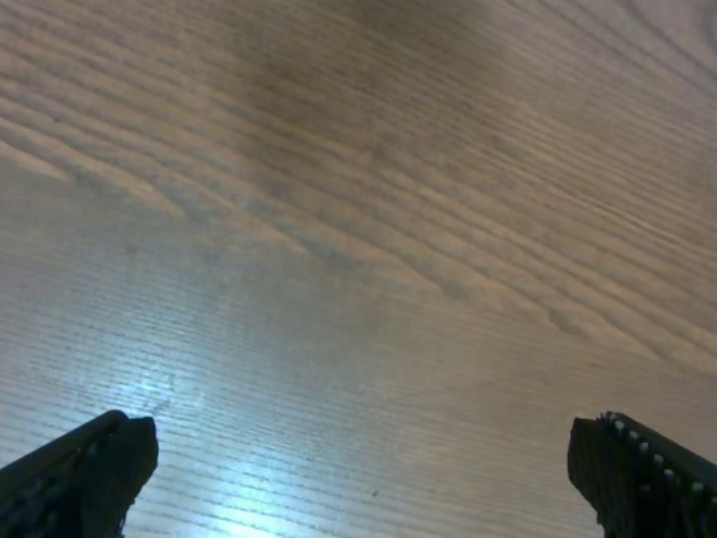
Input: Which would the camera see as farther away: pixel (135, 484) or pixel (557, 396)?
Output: pixel (557, 396)
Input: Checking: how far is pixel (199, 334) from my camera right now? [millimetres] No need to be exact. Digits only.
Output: 279
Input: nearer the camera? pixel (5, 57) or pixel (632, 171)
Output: pixel (5, 57)
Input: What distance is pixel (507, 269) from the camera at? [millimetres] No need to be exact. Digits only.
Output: 319
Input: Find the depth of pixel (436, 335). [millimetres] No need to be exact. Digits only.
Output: 311
